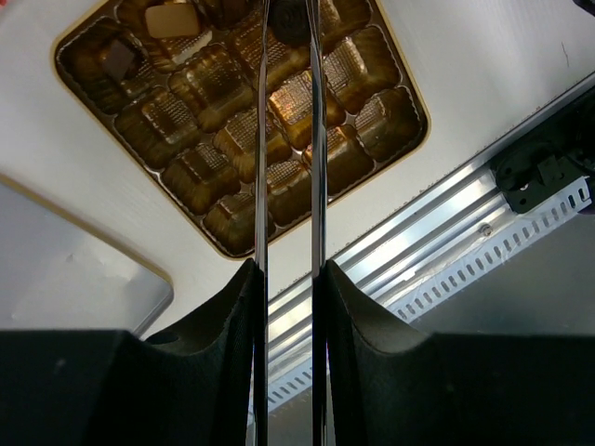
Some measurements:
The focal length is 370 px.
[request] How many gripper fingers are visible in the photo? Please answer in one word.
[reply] Two
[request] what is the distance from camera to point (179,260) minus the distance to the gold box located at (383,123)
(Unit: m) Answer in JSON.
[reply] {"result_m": 0.059}
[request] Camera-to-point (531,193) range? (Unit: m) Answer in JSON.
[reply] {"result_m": 0.342}
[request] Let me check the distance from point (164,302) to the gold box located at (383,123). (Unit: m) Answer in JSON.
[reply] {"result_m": 0.256}
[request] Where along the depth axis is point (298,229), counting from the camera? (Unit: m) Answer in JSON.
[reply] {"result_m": 0.338}
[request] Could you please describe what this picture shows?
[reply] A gripper is positioned over a shiny brown and gold compartmented tray holding a few chocolate-like pieces on a white surface, with a silver-grey flat object to the left and a metal rail to the lower right.
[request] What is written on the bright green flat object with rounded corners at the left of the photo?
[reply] The flat object at the left is silver-grey rather than bright green, and no writing is visible on it.
